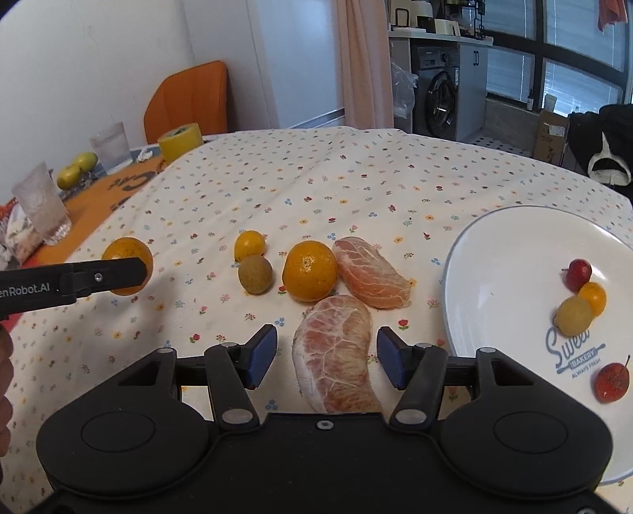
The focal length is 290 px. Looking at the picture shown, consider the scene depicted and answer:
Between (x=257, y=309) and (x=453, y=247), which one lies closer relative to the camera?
(x=453, y=247)

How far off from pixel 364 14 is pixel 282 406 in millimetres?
1220

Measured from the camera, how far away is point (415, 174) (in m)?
0.308

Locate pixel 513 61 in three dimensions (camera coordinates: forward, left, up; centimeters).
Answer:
(167.7, -158.7, 169.6)

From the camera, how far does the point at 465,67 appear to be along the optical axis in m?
1.549

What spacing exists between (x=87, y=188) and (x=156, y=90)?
29.83 inches

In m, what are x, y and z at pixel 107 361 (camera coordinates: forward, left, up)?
(0.172, 0.169, -0.077)

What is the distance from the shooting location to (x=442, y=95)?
1.483 m

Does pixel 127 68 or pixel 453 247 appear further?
pixel 127 68

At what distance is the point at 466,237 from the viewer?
17.4cm

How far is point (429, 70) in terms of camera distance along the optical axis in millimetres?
1299

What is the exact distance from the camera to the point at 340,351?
0.413ft

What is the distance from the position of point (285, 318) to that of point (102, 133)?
614mm

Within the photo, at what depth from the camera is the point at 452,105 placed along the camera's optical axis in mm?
1615

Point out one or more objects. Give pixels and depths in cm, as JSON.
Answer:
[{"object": "small yellow fruit", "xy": [249, 245], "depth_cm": 22.7}, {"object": "white plate", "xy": [495, 245], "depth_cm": 18.3}, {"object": "peeled citrus segment", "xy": [336, 356], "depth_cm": 12.4}, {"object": "mandarin", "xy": [311, 271], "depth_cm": 18.1}, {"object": "brownish round fruit", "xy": [255, 273], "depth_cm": 20.2}]

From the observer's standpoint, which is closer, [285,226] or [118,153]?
[285,226]

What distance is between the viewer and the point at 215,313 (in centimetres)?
19.9

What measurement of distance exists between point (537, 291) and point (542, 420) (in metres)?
0.165
